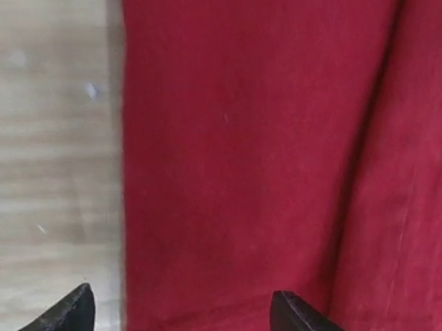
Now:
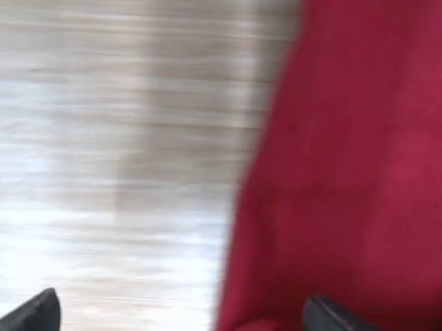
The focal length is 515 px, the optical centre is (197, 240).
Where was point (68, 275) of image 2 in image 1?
out of view
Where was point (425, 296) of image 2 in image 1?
out of view
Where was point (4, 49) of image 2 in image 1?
out of view
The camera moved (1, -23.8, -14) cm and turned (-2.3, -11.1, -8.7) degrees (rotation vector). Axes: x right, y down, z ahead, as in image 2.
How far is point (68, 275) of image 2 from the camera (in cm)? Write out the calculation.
Match in image 1: out of view, so can't triangulate
Depth by eye ≈ 18.8 cm
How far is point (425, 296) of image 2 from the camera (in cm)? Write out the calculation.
Match in image 1: out of view, so can't triangulate
Depth by eye ≈ 17.7 cm
